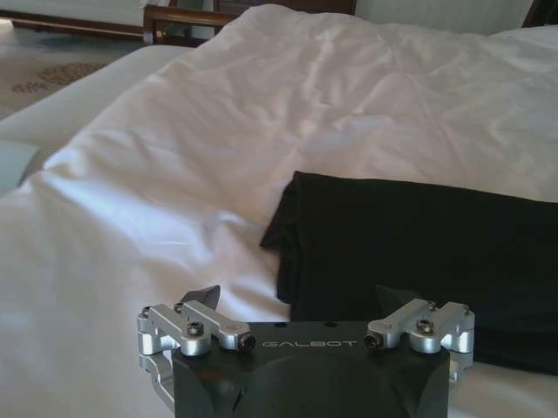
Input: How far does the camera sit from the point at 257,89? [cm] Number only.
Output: 58.6
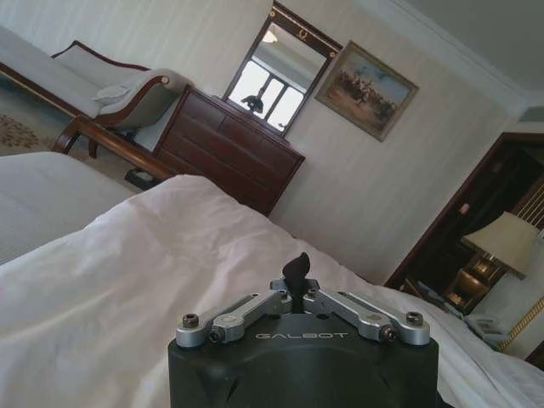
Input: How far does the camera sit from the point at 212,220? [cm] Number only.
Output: 109.7
